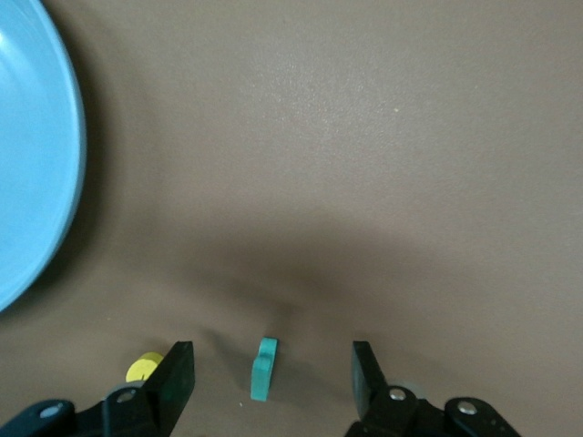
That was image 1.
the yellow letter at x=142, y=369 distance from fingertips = 71 mm.
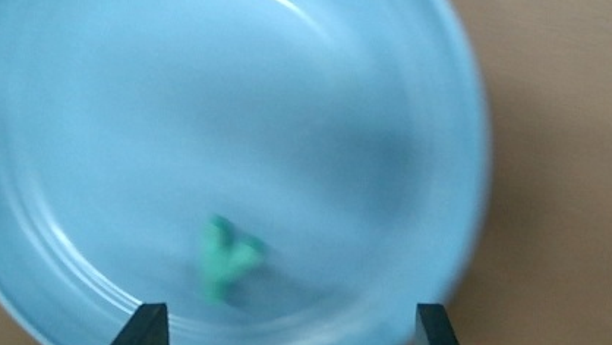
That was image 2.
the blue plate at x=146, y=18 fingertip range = 119 mm.
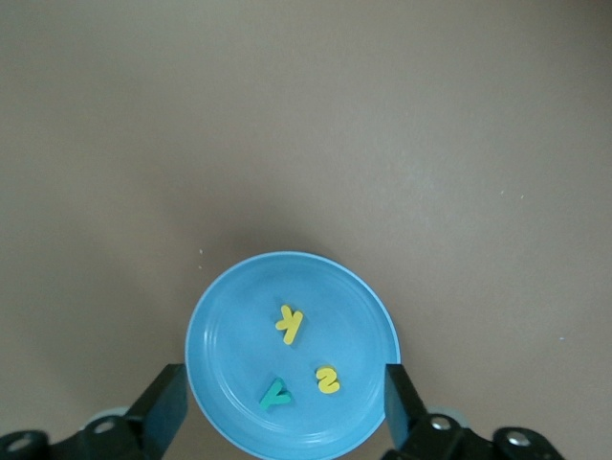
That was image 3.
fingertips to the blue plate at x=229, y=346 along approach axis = 190 mm.
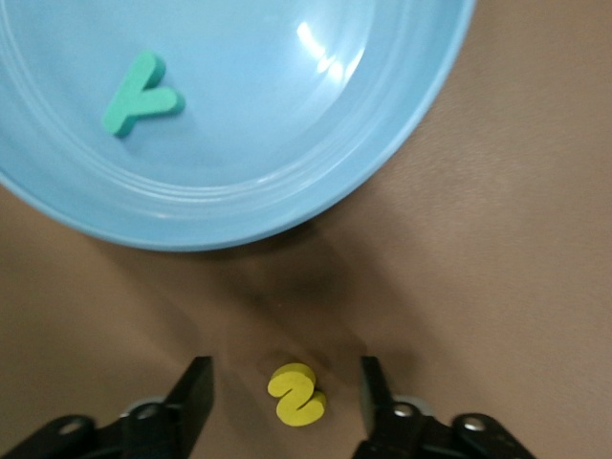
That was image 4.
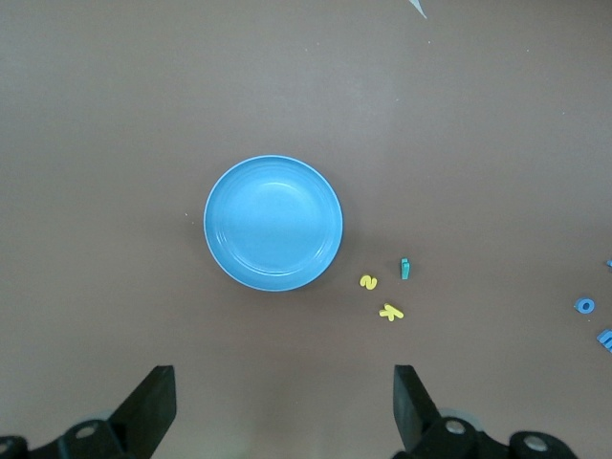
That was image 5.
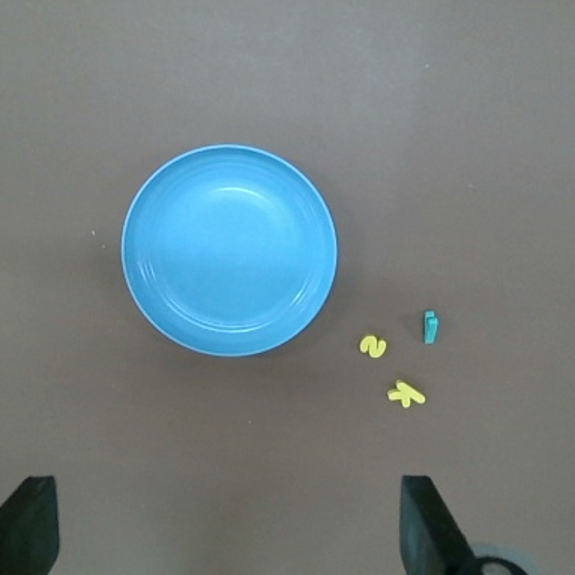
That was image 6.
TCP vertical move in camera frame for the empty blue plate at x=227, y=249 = Up.
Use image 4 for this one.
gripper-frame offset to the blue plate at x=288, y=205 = 3 mm right, then 75 mm up, then 29 mm back.
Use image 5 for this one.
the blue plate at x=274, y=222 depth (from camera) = 549 mm.
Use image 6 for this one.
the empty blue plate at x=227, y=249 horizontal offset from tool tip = 28 mm left.
